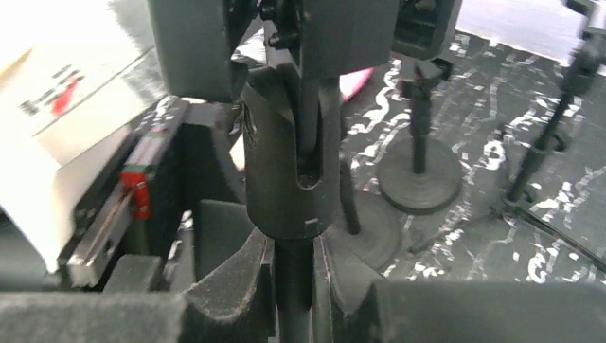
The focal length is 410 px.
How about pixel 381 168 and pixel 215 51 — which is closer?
pixel 215 51

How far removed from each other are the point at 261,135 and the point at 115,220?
0.067m

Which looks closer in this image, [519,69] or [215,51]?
[215,51]

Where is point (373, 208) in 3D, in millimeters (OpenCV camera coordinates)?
(88, 47, 515)

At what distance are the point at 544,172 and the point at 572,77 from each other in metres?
0.264

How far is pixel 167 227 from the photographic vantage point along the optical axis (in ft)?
0.532

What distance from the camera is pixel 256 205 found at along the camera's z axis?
100mm

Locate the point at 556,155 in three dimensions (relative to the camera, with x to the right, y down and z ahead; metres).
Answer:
(0.318, -0.019, 0.512)

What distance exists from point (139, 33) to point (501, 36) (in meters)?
0.637

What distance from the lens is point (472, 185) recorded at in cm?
52.0

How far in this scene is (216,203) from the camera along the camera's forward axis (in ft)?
0.607

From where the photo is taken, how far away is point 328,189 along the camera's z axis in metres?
0.096

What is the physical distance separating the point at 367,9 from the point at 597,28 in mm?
277

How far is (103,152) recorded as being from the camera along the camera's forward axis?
5.09 inches

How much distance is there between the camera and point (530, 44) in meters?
0.586

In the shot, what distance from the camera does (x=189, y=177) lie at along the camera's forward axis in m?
0.178

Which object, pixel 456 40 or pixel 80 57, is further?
pixel 456 40

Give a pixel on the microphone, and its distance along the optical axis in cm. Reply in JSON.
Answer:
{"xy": [354, 6], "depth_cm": 6.4}
